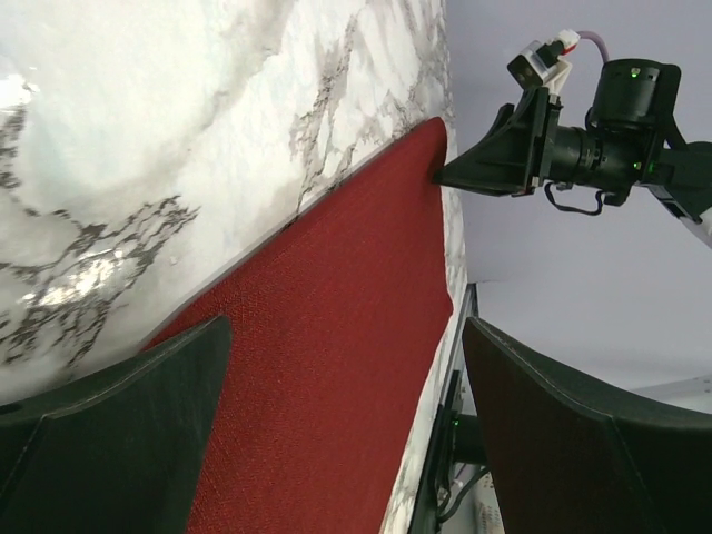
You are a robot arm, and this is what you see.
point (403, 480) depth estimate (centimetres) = 39.8
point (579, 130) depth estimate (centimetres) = 43.9
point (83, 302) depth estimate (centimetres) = 11.1
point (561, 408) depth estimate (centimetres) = 7.9
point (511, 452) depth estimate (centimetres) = 10.4
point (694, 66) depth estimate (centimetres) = 54.3
